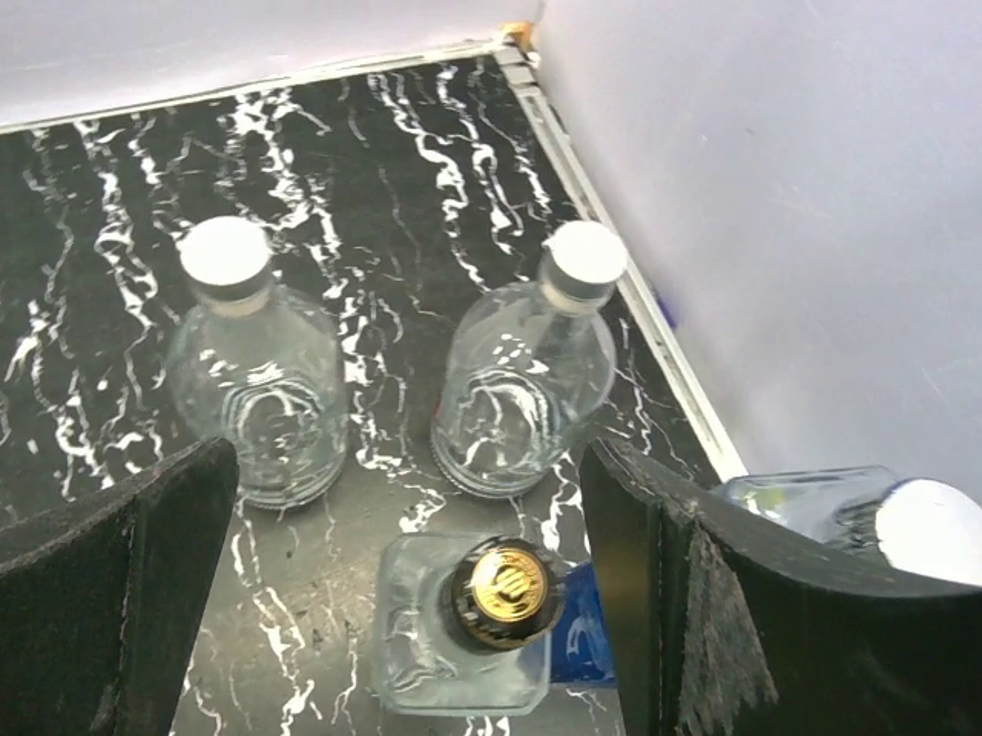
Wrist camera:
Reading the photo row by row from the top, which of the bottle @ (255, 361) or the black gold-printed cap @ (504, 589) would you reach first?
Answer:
the bottle
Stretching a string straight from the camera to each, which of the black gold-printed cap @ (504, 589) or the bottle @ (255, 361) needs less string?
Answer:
the black gold-printed cap
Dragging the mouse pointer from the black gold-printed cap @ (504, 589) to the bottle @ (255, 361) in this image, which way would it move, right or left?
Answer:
left
